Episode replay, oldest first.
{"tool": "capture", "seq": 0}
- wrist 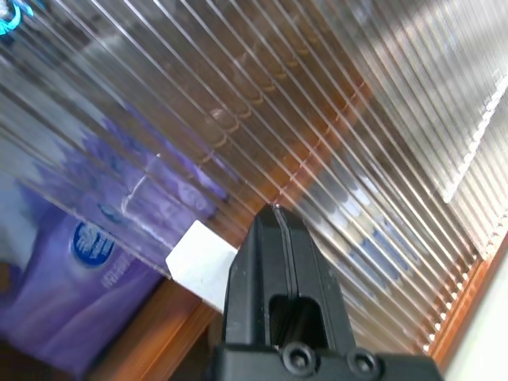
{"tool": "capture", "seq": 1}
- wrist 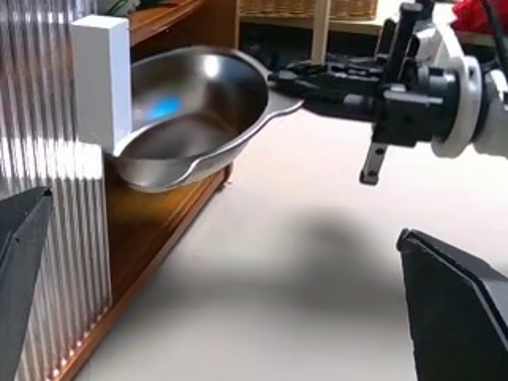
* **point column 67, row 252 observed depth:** 29.6 cm
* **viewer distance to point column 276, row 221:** 48.2 cm
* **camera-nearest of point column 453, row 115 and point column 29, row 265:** point column 29, row 265
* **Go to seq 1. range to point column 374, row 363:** 35.8 cm
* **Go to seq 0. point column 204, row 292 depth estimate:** 9.2 cm
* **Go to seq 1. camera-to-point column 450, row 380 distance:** 9.3 cm
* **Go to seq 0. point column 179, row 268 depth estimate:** 9.3 cm
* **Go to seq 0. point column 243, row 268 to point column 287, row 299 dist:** 1.3 cm
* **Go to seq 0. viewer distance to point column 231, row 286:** 6.9 cm
